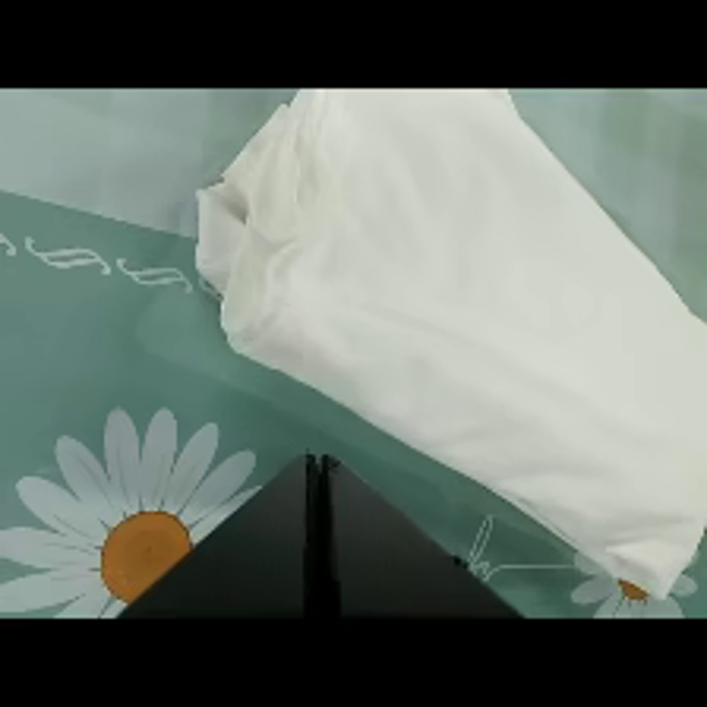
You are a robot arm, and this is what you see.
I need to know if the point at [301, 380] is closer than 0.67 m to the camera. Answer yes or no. yes
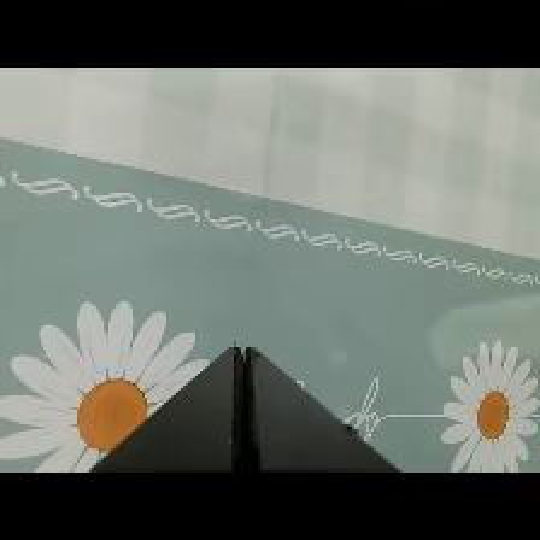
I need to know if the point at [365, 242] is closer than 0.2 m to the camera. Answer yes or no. no
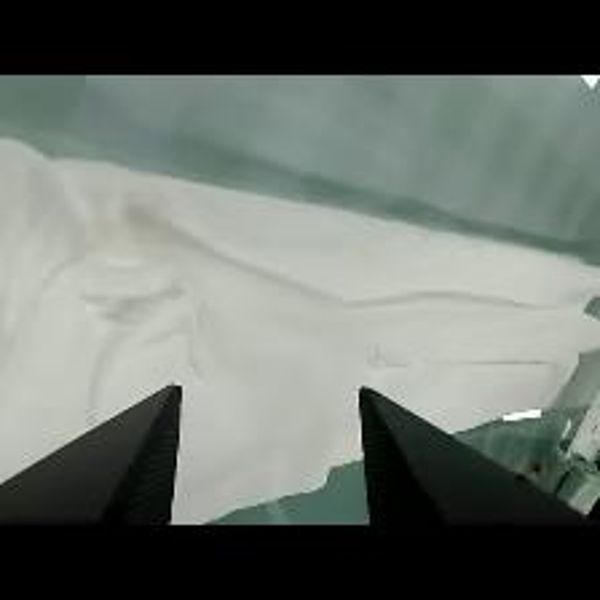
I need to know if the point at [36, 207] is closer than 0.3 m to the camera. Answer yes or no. yes
